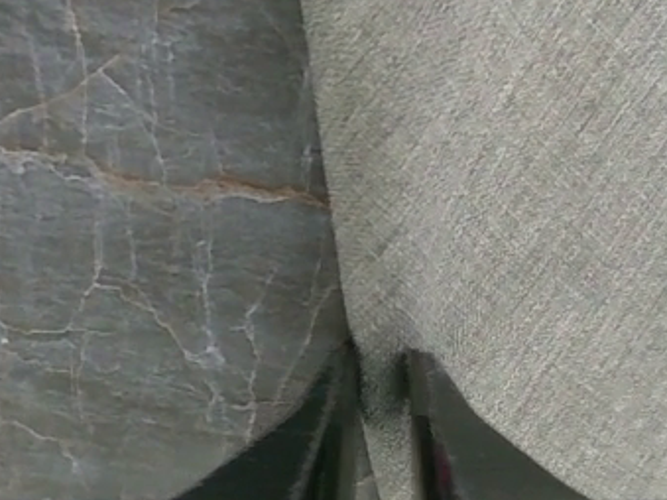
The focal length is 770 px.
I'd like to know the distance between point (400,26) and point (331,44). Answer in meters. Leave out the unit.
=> 0.014
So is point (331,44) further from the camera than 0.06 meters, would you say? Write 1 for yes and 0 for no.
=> 1
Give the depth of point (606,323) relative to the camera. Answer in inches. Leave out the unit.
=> 6.7
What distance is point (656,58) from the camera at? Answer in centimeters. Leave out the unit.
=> 15.8
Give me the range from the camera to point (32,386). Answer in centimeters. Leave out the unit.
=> 13.8
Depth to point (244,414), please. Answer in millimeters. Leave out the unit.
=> 150
